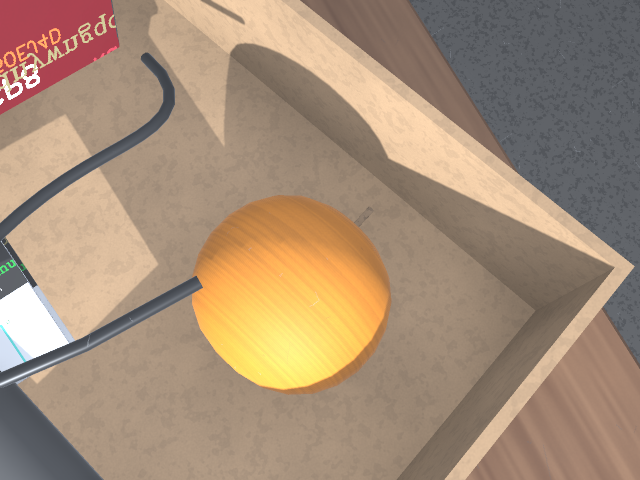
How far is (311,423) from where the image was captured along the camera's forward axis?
0.828 feet

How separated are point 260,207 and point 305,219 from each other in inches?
0.66

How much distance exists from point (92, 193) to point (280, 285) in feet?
0.39

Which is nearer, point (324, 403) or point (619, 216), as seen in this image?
point (324, 403)

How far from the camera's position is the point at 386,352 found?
0.26 m

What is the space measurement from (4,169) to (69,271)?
2.12 inches

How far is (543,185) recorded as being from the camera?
124.1cm

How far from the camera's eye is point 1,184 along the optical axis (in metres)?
0.28

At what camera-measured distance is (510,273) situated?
0.839 ft

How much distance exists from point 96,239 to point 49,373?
55 mm

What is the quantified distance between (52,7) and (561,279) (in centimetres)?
18.7

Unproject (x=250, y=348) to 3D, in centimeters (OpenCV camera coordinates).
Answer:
(-2.1, 3.3, 20.3)

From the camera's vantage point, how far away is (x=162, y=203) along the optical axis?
0.28 metres

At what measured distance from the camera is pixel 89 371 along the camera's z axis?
0.842 feet

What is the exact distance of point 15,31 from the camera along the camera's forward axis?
0.20m

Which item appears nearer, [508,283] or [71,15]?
[71,15]

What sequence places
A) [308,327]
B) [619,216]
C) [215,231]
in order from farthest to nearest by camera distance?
[619,216] > [215,231] > [308,327]

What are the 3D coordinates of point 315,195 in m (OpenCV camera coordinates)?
(-0.002, -0.019, 0.278)

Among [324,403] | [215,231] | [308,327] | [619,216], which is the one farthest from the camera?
[619,216]

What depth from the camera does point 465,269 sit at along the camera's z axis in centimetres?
27.0

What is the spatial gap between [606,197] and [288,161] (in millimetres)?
1100

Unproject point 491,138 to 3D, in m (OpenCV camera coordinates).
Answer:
(0.074, -0.044, 0.290)

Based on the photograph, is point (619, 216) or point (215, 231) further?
point (619, 216)
